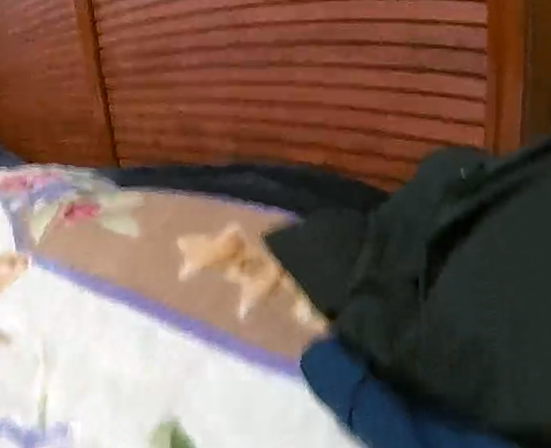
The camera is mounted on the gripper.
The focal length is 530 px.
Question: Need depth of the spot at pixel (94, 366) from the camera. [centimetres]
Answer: 36.1 centimeters

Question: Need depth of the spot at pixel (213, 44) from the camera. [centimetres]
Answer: 73.6 centimeters

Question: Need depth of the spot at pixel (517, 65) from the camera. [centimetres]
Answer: 45.9 centimeters

